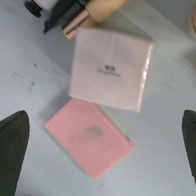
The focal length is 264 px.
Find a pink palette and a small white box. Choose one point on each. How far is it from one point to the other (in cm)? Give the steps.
Pink palette: at (89, 137), depth: about 25.0 cm
Small white box: at (111, 68), depth: about 19.6 cm
Offset across the image: about 6.5 cm
Depth offset = 25.0 - 19.6 = 5.4 cm
Straight-line distance = sqrt(offset across the image^2 + depth offset^2) = sqrt(6.5^2 + 5.4^2) = 8.5 cm
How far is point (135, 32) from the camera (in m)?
0.235
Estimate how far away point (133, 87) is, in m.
0.196
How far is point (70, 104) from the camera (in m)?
0.248
